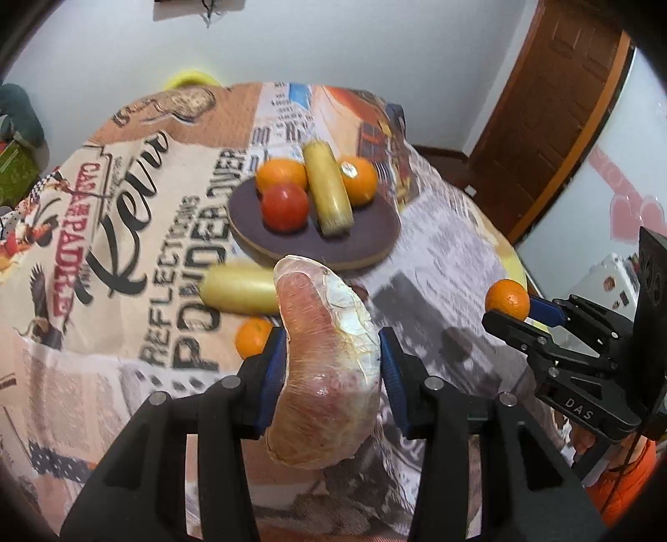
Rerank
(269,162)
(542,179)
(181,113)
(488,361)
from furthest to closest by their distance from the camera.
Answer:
(542,179) → (181,113) → (269,162) → (488,361)

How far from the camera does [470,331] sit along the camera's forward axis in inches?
9.35

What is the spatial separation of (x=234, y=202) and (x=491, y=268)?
335 millimetres

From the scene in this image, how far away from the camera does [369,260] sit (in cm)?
23.2

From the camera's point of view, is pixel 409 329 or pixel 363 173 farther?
pixel 363 173

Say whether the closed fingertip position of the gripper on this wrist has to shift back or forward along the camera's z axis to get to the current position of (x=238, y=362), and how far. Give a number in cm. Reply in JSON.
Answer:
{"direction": "forward", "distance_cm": 4.3}

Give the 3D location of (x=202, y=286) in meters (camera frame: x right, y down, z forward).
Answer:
(-0.101, 0.013, 0.179)

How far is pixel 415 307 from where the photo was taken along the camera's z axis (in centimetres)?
24.2

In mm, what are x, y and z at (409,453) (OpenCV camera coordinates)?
(58, 141, 152)

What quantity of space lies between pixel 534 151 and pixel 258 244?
2.057 m

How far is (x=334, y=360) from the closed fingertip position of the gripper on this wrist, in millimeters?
30

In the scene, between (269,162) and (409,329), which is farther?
(269,162)

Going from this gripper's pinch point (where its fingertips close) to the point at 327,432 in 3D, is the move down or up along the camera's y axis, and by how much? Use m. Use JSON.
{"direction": "down", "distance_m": 0.032}

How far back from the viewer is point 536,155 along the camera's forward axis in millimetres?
1294

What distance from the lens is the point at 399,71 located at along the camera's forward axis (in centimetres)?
114.9

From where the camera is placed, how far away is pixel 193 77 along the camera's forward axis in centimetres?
77.8

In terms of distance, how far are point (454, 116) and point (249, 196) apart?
1981mm

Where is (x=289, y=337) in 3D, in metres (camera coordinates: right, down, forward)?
(-0.020, 0.031, 0.111)

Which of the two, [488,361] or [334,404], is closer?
[334,404]

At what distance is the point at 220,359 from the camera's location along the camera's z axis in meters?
0.171

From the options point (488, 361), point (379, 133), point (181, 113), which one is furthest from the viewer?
point (379, 133)

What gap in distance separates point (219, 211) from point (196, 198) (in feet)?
0.152

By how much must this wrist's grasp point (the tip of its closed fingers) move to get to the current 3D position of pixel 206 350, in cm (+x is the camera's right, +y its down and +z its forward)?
(-9.7, 2.7, 4.1)

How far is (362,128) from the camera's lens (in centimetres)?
42.3

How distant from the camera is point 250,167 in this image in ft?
1.097

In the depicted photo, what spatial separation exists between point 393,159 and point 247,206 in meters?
0.279

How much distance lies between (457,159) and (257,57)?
184.1 cm
